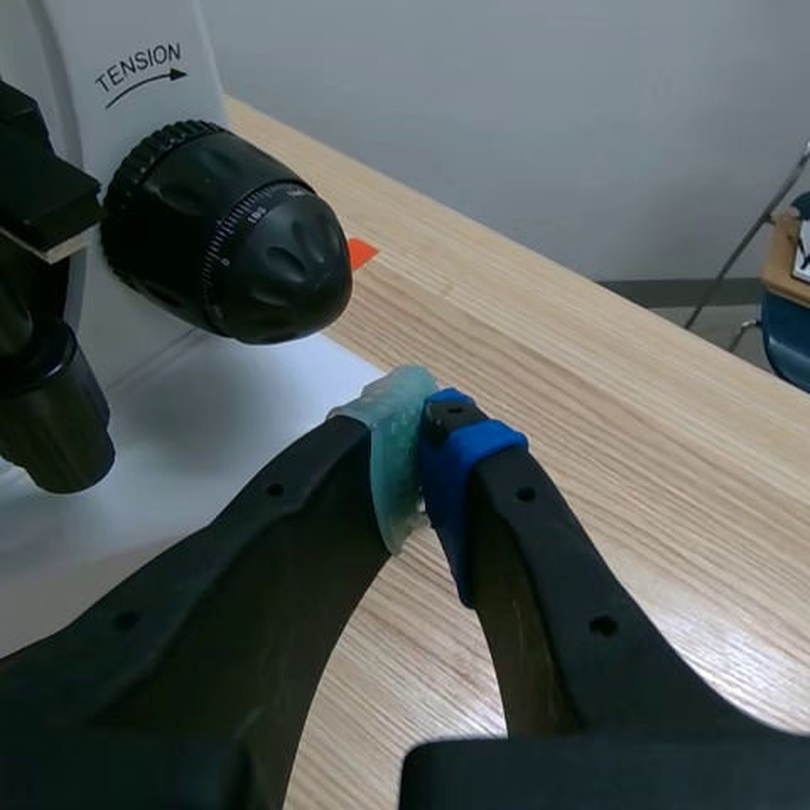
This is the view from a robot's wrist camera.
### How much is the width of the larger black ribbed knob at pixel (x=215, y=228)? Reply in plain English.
The larger black ribbed knob at pixel (x=215, y=228) has a width of 7 centimeters.

